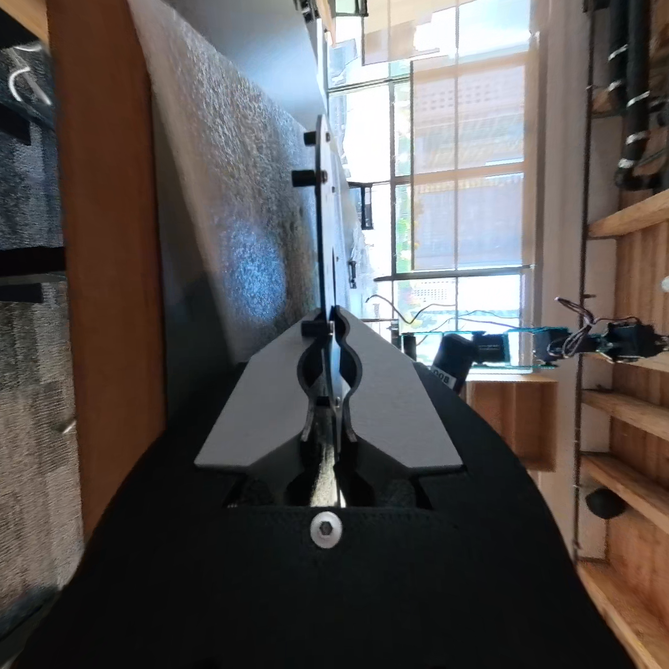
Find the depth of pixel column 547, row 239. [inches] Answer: 119.8 inches
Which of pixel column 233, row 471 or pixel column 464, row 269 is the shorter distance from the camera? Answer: pixel column 233, row 471
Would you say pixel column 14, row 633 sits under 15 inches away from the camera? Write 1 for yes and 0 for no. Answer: 0
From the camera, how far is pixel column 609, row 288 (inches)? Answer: 116.2 inches
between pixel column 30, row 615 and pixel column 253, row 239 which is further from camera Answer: pixel column 30, row 615
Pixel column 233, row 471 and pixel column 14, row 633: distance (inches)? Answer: 58.1 inches
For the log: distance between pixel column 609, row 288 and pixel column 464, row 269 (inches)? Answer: 56.0 inches
